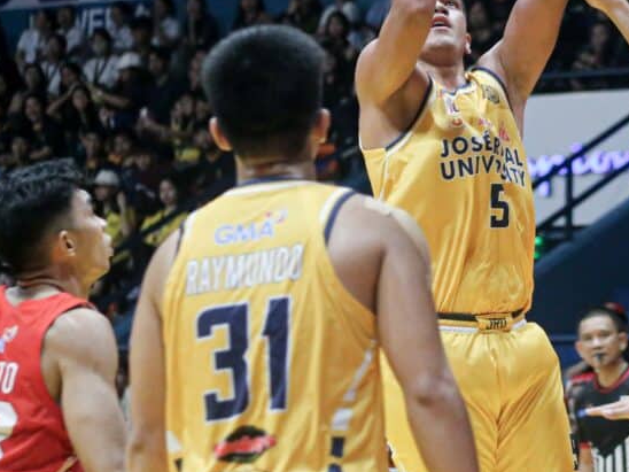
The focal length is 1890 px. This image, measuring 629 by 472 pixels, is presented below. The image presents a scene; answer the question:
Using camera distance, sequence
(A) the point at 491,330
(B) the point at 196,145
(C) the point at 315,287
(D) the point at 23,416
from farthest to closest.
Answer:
1. (B) the point at 196,145
2. (A) the point at 491,330
3. (D) the point at 23,416
4. (C) the point at 315,287

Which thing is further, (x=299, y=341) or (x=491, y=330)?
(x=491, y=330)

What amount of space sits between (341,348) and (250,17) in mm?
13026

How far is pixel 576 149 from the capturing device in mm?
13870

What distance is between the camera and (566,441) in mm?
5724

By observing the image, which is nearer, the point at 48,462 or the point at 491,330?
the point at 48,462

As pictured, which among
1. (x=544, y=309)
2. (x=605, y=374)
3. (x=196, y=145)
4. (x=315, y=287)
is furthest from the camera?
(x=196, y=145)

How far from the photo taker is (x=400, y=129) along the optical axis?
575cm

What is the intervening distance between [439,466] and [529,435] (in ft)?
6.68

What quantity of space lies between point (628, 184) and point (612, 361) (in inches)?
222

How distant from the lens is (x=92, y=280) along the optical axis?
16.6 feet

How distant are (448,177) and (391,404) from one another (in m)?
0.71

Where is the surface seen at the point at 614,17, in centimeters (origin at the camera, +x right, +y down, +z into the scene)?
(84, -61, 528)

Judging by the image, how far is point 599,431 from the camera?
899 centimetres

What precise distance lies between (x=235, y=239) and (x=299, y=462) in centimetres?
46

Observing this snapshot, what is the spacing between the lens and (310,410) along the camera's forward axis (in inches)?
145

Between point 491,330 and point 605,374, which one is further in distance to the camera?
point 605,374

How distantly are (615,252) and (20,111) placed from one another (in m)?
6.14

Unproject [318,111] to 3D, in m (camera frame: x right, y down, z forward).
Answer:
(0.01, -0.25, 3.87)

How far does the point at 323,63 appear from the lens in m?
3.91

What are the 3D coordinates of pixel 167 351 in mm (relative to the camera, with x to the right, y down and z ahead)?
(-295, 233, 3849)

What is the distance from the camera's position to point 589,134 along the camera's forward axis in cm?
1445

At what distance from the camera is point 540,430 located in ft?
18.6
